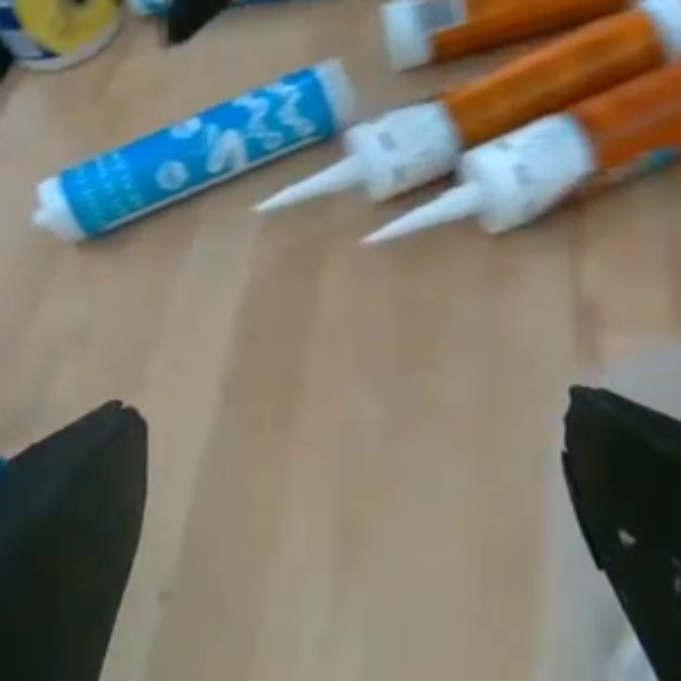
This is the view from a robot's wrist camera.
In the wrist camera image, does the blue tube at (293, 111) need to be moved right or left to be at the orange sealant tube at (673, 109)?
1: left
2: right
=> 2
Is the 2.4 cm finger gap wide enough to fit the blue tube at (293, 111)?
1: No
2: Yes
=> 1
